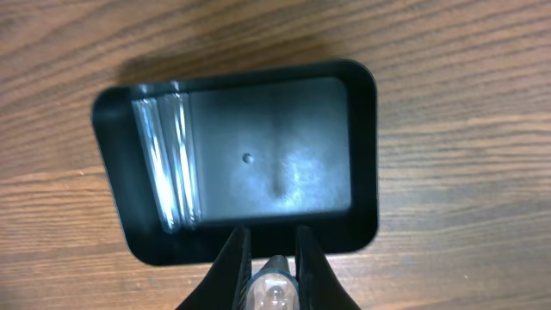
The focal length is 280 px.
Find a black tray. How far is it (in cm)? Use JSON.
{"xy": [362, 155], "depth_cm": 20.8}
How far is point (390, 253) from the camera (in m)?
0.25
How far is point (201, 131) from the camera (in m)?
0.22
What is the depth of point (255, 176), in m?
0.23
